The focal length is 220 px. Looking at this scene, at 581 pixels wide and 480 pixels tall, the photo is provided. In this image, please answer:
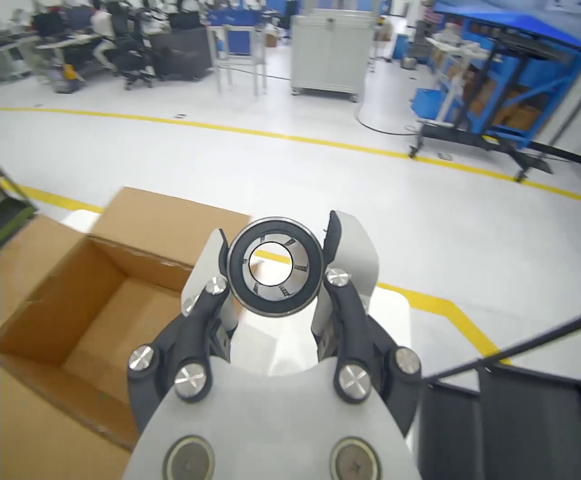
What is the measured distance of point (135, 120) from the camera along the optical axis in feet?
8.04

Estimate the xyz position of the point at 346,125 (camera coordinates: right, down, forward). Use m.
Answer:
(0.736, -1.210, 2.380)

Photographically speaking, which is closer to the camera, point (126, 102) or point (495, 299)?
point (495, 299)

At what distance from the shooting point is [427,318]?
1.04m

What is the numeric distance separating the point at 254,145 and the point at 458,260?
6.143 ft

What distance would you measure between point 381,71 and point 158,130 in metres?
4.03

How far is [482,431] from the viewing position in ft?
1.53

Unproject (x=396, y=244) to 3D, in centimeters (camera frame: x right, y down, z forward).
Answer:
(73.7, 7.6, 134.2)

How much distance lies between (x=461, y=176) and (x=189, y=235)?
7.668 feet

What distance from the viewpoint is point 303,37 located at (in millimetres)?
2484

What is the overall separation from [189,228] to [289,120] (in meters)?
2.42

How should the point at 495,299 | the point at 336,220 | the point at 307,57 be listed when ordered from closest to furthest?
the point at 336,220, the point at 495,299, the point at 307,57

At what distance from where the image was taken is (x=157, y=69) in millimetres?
3166

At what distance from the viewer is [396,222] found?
4.802 ft

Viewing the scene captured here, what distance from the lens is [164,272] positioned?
41.8 cm

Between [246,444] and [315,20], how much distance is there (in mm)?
3444

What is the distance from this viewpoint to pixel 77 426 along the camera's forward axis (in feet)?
0.75

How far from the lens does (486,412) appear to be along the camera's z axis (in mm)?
484

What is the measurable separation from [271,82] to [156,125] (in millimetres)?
1893

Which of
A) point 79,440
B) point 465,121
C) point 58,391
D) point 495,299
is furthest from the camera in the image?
point 465,121

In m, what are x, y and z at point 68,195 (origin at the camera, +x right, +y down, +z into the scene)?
(-1.664, -0.298, 1.624)

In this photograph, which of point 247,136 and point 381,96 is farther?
point 381,96

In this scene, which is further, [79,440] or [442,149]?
[442,149]
